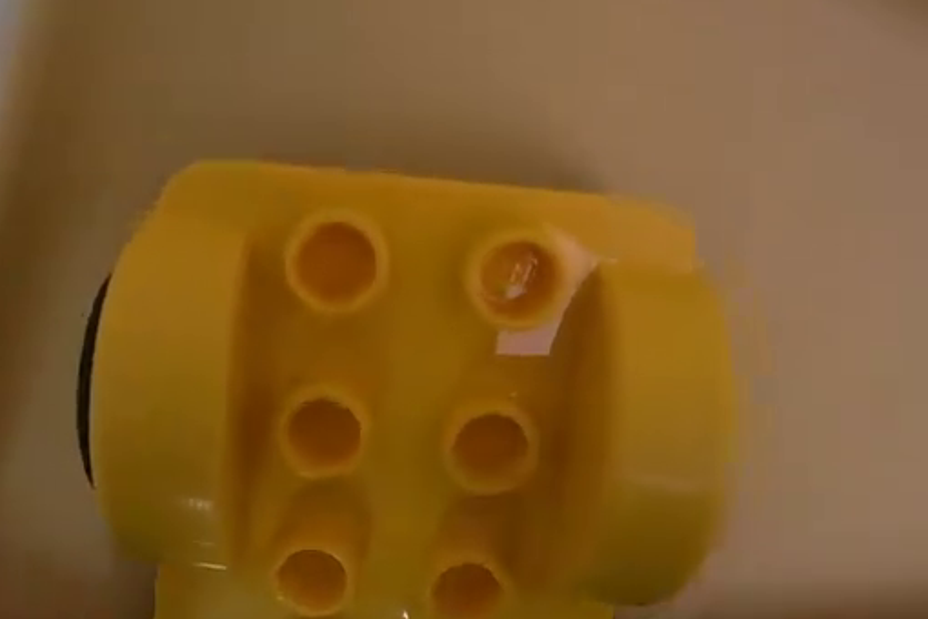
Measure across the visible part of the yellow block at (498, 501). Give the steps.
Actual size ≈ 5.5 cm
Edge pixels: (100, 501), (723, 501)
Size in the image = 723 - 100 = 623 px
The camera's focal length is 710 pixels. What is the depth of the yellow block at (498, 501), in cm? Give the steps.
Distance = focal length · actual size / size in the image = 710 · 5.5 / 623 = 6.3 cm
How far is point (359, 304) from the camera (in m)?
0.063
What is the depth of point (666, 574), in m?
0.065
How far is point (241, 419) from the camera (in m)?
0.066
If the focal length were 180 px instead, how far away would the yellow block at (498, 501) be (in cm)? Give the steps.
Distance = focal length · actual size / size in the image = 180 · 5.5 / 623 = 1.6 cm
